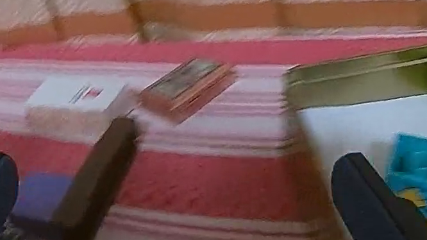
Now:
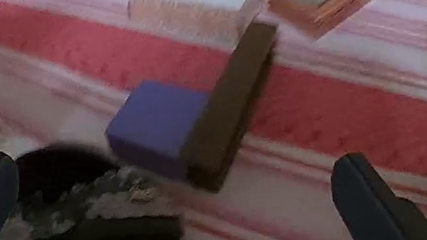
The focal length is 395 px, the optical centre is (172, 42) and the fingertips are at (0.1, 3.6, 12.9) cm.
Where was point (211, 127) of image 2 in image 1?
[73, 198]
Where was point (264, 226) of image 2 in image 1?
out of view
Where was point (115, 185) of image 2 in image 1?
[2, 239]
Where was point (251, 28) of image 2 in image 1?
[112, 124]
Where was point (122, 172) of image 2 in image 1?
[7, 231]
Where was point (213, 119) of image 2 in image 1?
[75, 193]
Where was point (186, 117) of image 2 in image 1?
[59, 194]
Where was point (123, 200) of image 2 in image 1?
out of view
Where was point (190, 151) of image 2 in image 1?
[59, 217]
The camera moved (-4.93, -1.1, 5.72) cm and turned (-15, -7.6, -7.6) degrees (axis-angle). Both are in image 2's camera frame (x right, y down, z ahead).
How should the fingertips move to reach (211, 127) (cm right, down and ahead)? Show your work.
In image 1: (73, 198)
Lens distortion: too large to triangulate
Depth by eye ≈ 16.0 cm
Right of the camera = (x − centre x) × depth ÷ focal length = (211 − 172) × 16.0 ÷ 395 = 1.6 cm
Down from the camera = (y − centre y) × depth ÷ focal length = (127 − 42) × 16.0 ÷ 395 = 3.4 cm
From the fingertips = (right, down, depth) − fingertips = (1.6, 3.4, 16.0) − (0.1, 3.6, 12.9) = (1.5, -0.2, 3.1) cm
Between the fingers? no
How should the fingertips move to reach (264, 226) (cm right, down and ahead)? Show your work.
In image 1: out of view, so can't triangulate
Depth by eye ≈ 14.4 cm
Right of the camera ≈ 3.7 cm
Down from the camera ≈ 7.4 cm
From the fingertips = (right, down, depth) − fingertips = (3.7, 7.4, 14.4) − (0.1, 3.6, 12.9) = (3.6, 3.8, 1.5) cm
Between the fingers? no
